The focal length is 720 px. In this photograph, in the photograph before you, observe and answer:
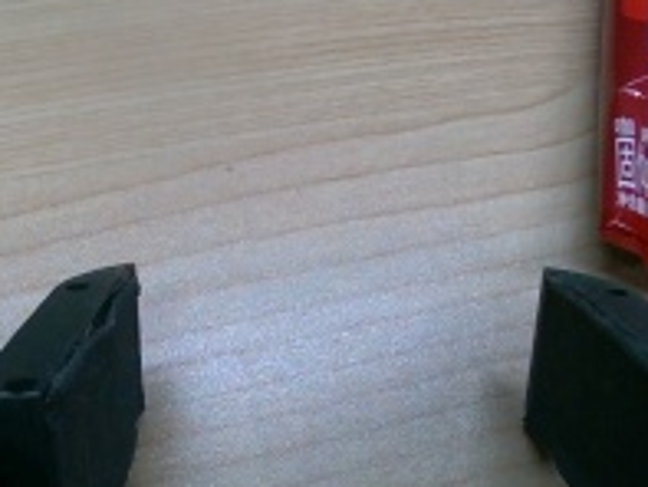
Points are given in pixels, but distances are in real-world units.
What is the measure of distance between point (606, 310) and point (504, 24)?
0.094 m

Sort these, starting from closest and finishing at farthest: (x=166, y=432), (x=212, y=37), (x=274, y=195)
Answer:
1. (x=166, y=432)
2. (x=274, y=195)
3. (x=212, y=37)

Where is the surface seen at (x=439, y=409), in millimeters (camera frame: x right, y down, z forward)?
(18, 26, 111)

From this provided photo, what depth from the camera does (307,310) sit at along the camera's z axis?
0.388 ft

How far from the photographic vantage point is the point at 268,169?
13.3cm

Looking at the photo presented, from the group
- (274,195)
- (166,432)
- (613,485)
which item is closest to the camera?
(613,485)

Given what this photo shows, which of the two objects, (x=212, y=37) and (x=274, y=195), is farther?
(x=212, y=37)

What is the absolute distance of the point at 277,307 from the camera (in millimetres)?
118

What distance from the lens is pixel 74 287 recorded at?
8.7 centimetres

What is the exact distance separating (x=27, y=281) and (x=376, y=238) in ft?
0.198

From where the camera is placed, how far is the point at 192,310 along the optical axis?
117 millimetres

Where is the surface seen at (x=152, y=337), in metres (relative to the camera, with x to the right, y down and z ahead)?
(-0.028, 0.015, 0.114)

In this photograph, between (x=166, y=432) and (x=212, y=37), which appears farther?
(x=212, y=37)

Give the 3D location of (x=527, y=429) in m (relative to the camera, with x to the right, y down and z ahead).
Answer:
(0.031, 0.028, 0.109)

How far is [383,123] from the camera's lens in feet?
0.463

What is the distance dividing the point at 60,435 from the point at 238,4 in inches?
4.54

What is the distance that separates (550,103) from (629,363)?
0.275ft

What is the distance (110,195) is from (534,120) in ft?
0.272

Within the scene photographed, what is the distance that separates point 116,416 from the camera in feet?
0.268

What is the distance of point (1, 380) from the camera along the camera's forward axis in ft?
0.215

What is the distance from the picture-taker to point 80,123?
0.446 ft

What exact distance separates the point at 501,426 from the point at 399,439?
0.016m

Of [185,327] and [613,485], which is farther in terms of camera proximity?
[185,327]
